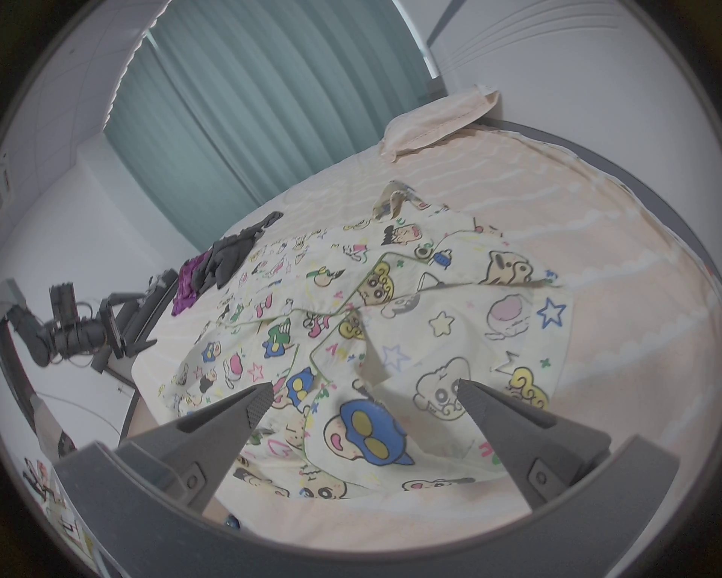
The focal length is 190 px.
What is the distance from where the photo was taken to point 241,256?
22.29 inches

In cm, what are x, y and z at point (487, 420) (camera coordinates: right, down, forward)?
(5.1, 5.3, 6.0)

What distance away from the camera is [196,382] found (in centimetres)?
24.9

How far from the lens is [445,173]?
0.340 meters

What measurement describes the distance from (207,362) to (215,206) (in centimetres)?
224.9

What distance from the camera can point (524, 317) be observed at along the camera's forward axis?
0.126 metres

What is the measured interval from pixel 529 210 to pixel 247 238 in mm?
759

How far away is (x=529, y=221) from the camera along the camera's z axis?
179mm

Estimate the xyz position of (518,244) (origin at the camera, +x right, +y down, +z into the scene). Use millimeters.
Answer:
(168, -47, 169)

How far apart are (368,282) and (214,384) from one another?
262 millimetres

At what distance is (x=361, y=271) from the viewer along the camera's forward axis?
0.735 feet

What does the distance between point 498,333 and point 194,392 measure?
1.357 feet

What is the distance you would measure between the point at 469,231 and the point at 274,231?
59.5cm

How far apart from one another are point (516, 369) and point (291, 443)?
17.2 cm

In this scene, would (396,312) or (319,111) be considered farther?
(319,111)

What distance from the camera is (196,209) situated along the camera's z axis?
1777 millimetres

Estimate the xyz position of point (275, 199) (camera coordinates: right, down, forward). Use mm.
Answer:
(-561, -594, 1164)

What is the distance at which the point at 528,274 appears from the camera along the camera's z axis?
12.7cm

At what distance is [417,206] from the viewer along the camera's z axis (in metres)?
0.236

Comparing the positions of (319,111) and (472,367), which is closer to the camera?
(472,367)

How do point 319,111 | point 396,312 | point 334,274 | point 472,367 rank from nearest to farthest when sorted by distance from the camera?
point 472,367 → point 396,312 → point 334,274 → point 319,111

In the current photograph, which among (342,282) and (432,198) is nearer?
(342,282)

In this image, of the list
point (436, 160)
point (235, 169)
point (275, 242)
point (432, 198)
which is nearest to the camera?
point (432, 198)
